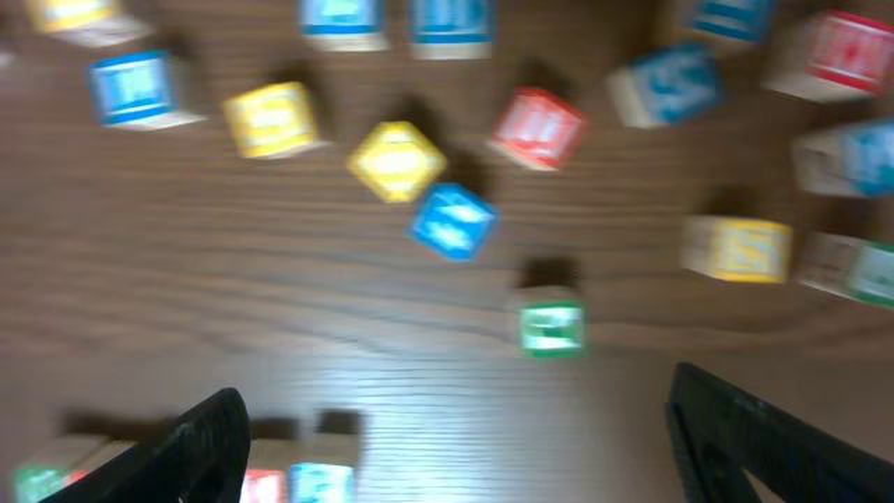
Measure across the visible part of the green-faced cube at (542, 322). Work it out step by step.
Actual size: about 3.4 cm
Opposite edges: (518, 322), (584, 322)
Size in pixels = 584 - 518 = 66 px
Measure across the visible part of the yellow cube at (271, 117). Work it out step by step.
Actual size: about 3.3 cm
Opposite edges: (262, 88), (284, 155)
Size in pixels = sqrt((284 - 262)^2 + (155 - 88)^2) = 71 px
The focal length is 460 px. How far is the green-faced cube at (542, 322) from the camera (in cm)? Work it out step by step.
Depth = focal length * actual size / size in pixels = 460 * 3.4 / 66 = 23.7 cm
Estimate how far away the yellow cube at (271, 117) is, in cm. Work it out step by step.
Depth = focal length * actual size / size in pixels = 460 * 3.3 / 71 = 21.4 cm
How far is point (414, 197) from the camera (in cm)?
25.5
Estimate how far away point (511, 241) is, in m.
0.257
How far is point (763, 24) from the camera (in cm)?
23.6
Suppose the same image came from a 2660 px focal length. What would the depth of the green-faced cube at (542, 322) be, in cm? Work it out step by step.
Depth = focal length * actual size / size in pixels = 2660 * 3.4 / 66 = 137.0 cm
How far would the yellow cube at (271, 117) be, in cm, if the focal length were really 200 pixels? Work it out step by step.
Depth = focal length * actual size / size in pixels = 200 * 3.3 / 71 = 9.3 cm
